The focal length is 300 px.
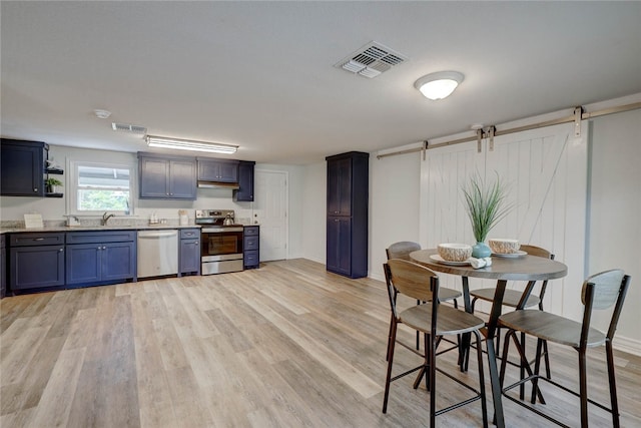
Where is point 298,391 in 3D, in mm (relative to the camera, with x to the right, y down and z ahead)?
(-151, 1244, 2082)

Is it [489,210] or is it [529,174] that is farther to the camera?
[529,174]

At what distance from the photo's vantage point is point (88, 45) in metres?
1.83

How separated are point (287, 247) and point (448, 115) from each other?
494 centimetres

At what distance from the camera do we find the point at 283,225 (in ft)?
23.5

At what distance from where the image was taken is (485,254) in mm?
1899

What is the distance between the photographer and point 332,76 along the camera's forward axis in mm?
2236

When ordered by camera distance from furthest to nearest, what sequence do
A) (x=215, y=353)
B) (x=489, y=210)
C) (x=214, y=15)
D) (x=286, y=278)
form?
(x=286, y=278), (x=215, y=353), (x=489, y=210), (x=214, y=15)

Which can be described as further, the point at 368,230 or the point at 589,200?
the point at 368,230

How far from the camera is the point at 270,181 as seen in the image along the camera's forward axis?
6.95 m

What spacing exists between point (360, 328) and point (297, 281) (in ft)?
6.98

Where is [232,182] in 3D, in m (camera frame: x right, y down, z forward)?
(-1.82, -0.64, 6.16)

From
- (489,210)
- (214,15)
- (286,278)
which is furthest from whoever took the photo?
(286,278)

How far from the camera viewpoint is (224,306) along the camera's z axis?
150 inches

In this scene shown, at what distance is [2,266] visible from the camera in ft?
13.1

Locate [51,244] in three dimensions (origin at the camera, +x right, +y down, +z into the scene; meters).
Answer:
(-3.92, 0.44, 4.32)

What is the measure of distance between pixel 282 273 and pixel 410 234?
2516 mm

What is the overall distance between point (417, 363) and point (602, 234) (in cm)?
216

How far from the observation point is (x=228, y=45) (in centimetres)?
182

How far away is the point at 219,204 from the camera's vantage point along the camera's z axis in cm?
632

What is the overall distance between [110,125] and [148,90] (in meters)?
1.53

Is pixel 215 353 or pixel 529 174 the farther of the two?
pixel 529 174

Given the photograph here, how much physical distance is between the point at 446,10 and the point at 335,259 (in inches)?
183
